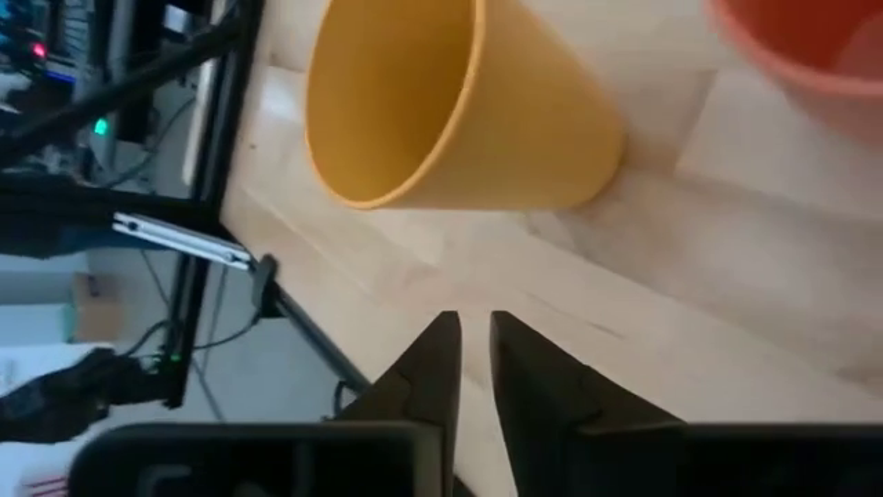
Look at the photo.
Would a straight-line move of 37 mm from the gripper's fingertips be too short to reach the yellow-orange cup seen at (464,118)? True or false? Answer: True.
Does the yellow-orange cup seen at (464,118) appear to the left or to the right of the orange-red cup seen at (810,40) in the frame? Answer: left
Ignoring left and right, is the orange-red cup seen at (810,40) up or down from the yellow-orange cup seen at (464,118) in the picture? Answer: up
